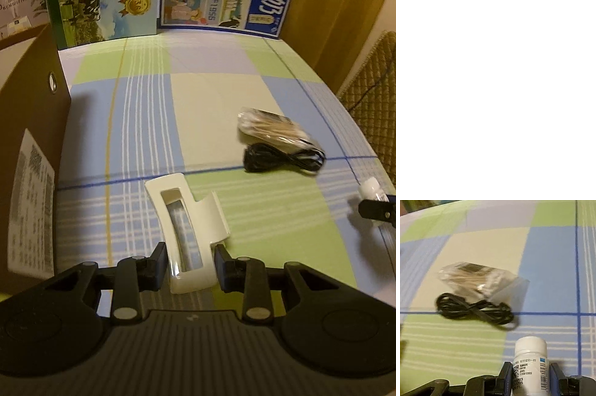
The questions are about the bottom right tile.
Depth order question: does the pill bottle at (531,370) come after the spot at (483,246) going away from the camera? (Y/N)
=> N
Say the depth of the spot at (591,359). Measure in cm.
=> 18.2
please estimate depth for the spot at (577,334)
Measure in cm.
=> 20.3
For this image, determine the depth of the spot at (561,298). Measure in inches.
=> 9.3
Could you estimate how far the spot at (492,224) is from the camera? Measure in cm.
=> 37.6
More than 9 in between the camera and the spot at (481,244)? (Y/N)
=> Y
